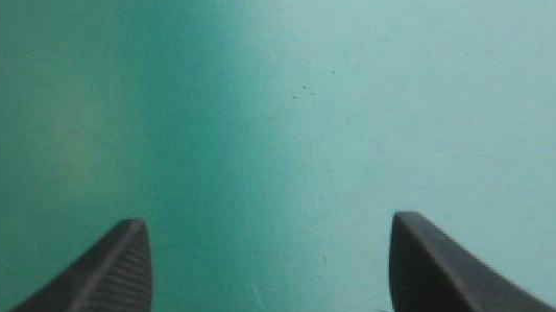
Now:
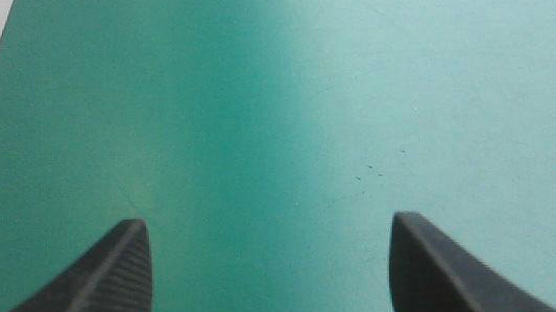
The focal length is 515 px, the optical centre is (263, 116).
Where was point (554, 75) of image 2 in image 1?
[468, 0]
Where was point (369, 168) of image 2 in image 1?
[303, 93]
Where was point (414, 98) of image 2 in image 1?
[343, 26]
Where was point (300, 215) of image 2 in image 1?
[241, 139]
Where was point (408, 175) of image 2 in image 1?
[338, 98]
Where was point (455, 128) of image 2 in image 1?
[380, 53]
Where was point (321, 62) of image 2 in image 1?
out of view
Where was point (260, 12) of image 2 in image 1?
out of view
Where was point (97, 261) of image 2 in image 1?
on the gripper
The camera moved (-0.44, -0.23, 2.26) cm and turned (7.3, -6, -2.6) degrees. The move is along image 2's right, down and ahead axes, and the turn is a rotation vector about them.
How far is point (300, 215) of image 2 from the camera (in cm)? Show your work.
In image 1: (241, 139)
Lens distortion: small
With the camera's turn undone = (241, 139) rotated by (-7.3, 6, 2.6) degrees = (293, 206)
Disparity in y = 206 - 215 = -9 px, too small to triangulate
Estimated depth ≈ 36.6 cm
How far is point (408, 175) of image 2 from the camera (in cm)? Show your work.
In image 1: (338, 98)
Lens distortion: small
With the camera's turn undone = (338, 98) rotated by (-7.3, 6, 2.6) degrees = (394, 169)
Disparity in x = 394 - 408 = -14 px
Pixels from centre = 394 - 263 = 131 px
Depth = (focal length × move right - pixels from centre × move ahead) / disparity = (515 × (-0.44) - 131 × 2.26) / (-14) = (-226.6 - 296.06) / (-14) = -522.66 / (-14) = 37.3 cm
